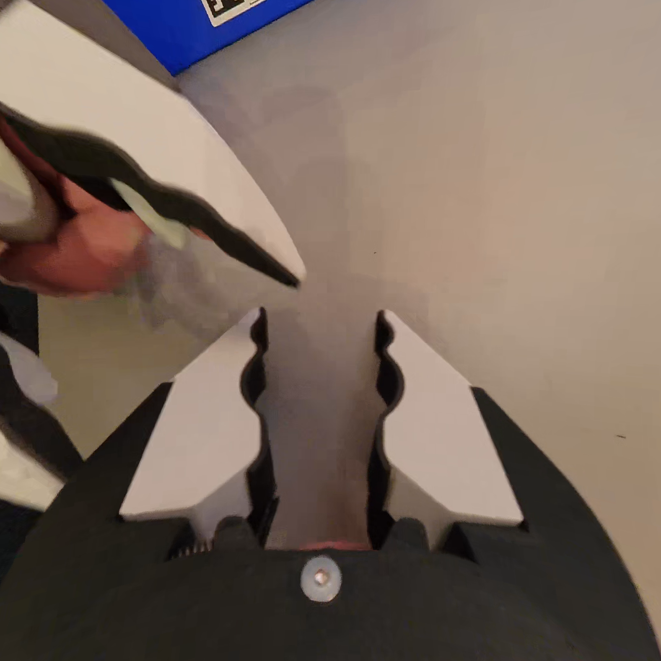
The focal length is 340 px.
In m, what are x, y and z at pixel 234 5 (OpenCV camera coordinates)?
(-0.063, -0.208, 0.229)

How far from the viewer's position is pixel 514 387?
13.8cm

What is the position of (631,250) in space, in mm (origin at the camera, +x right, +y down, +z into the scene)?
(125, -32, 147)

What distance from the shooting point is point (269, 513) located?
13.7 cm

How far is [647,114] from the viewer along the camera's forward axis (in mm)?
167

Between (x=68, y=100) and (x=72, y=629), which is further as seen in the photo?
(x=68, y=100)

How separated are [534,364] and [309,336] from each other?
9.6cm

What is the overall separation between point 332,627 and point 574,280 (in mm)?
158

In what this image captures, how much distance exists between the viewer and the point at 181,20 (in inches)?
8.86

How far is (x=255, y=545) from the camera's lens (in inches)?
2.14

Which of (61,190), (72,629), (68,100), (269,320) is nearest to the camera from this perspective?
(72,629)

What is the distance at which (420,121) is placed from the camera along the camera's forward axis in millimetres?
192

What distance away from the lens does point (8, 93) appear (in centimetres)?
7.7

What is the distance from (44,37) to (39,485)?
10.3 centimetres

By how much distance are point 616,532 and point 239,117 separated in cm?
27.9

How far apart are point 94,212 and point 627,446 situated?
207 millimetres

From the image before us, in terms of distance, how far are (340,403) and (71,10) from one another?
0.14 metres

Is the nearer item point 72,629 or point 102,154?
point 72,629

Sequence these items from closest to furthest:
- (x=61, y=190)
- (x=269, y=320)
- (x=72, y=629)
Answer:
1. (x=72, y=629)
2. (x=61, y=190)
3. (x=269, y=320)

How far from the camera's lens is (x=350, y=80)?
0.21 meters

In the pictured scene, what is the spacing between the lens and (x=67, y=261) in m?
0.12

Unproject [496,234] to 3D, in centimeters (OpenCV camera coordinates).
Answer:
(7.6, -4.3, 16.2)
